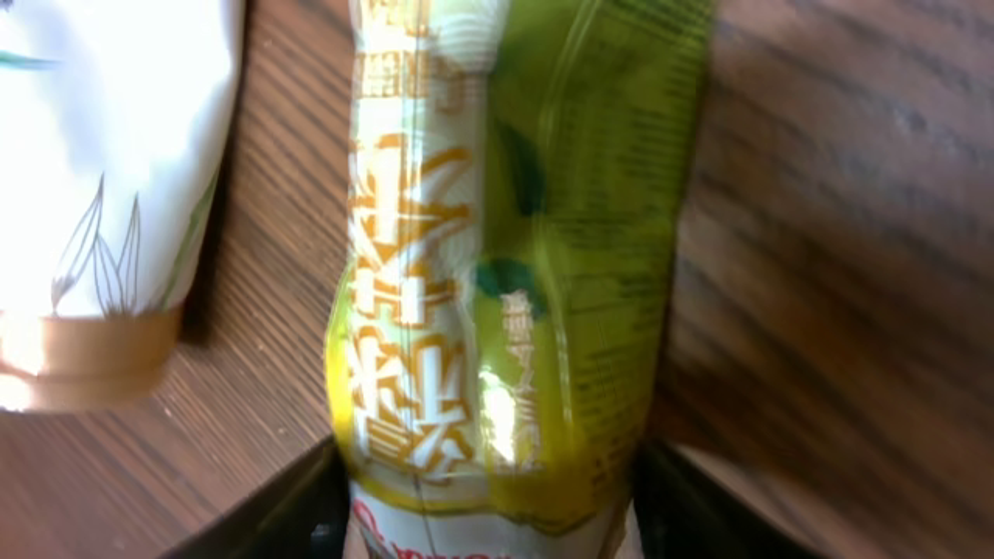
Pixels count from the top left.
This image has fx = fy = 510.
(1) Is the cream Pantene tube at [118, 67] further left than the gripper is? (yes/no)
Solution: Yes
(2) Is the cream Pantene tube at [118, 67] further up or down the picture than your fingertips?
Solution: Up
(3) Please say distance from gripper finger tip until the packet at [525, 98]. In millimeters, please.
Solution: 65 mm
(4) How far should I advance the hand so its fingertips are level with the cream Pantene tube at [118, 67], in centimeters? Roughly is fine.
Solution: 5 cm
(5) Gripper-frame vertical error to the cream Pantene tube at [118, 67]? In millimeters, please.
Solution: Up by 67 mm
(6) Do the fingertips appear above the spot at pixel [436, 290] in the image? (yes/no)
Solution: No
